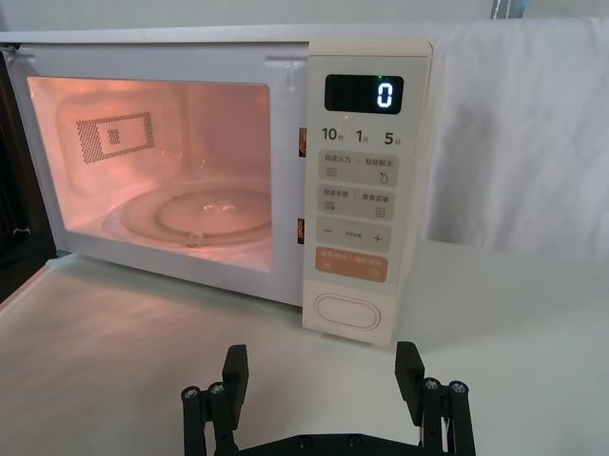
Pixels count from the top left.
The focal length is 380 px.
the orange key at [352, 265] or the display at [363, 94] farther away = orange key
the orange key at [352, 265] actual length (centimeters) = 5.8
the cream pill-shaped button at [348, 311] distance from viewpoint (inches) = 12.8
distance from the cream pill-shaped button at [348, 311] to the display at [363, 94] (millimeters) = 177
